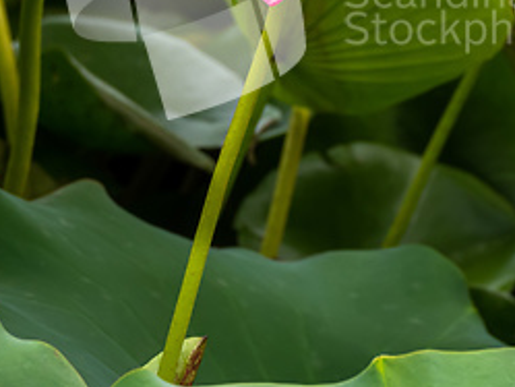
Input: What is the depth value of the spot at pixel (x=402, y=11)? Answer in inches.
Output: Looks like 37.5 inches.
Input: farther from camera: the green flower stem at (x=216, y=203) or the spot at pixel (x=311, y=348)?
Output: The spot at pixel (x=311, y=348) is farther.
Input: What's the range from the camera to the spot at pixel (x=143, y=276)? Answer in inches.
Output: 36.4 inches.
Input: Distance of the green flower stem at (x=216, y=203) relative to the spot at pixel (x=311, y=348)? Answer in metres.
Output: Roughly 0.251 metres.
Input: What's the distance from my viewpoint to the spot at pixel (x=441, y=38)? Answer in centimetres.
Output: Maybe 98.1 centimetres.
